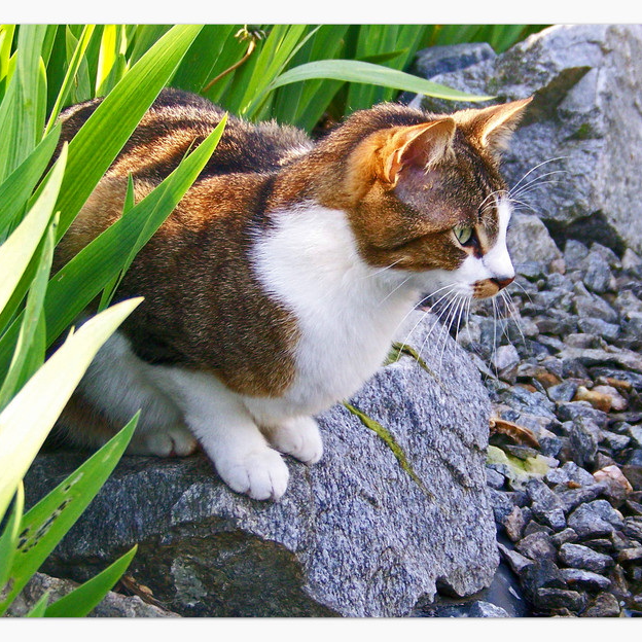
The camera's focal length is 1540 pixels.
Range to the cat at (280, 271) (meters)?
1.030 meters

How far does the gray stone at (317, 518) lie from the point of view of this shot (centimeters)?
108.9 centimeters

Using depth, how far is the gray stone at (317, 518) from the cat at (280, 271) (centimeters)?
18.4 centimeters

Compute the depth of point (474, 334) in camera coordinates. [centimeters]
144.6 centimeters

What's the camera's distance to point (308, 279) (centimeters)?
102.7 centimeters

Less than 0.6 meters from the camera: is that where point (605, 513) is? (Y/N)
N

